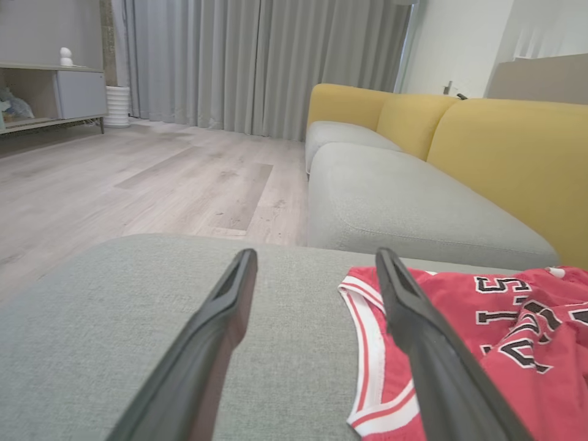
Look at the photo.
How far away from the viewer does pixel (291, 258) sit? Reply in plain English.
Answer:
403 mm or so.
So how far away from us is pixel (217, 299) in this picture? Reply in plain English.
Answer:
Roughly 85 mm.
Find the depth of pixel (503, 29). Reply in plain English.
Answer:
Roughly 1525 mm.
Where along the depth axis is pixel (460, 139), counting from the camera? Reply in plain English.
Answer:
It's roughly 1271 mm from the lens.
How far away from the viewer does pixel (85, 402) sit? Reply in plain English.
Answer:
Maybe 196 mm.
What distance is there between pixel (90, 369) and pixel (291, 258)? Reply in plain English.
Answer:
Straight line: 242 mm.
Pixel (503, 29) to pixel (85, 402), how far? Reply in plain English.
Answer:
roughly 2164 mm
Which one is closer to the lens, pixel (90, 369) or pixel (353, 117), in this image? Reply in plain English.
Answer:
Pixel (90, 369) is closer to the camera.
